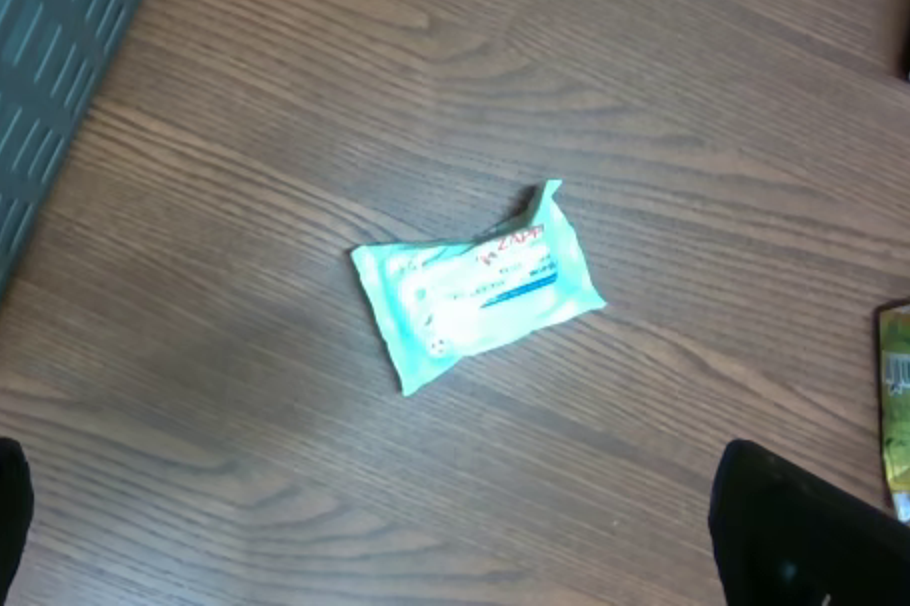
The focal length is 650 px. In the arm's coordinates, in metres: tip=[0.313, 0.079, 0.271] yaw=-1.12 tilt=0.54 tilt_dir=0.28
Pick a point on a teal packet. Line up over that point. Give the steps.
Teal packet: at (479, 283)
Spot straight below the gripper: (308, 344)
Gap right in the image ~ 0.089 m
Gap up in the image ~ 0.036 m
Image right, in the arm's axes = (cos(yaw), sin(yaw)) = (cos(-1.12), sin(-1.12)) = (0.436, -0.900)
Image up, in the arm's axes = (-sin(yaw), cos(yaw)) = (0.900, 0.436)
Move = gap right * image right + gap up * image up = 0.089 * (0.436, -0.900) + 0.036 * (0.900, 0.436) = (0.071, -0.064) m
New position = tip + move = (0.313, 0.079) + (0.071, -0.064) = (0.384, 0.015) m
Distance to move = sqrt(0.071**2 + (-0.064)**2) = 0.096 m
Already lined up (within 0.02 m)? 0.096 >= 0.02, so no
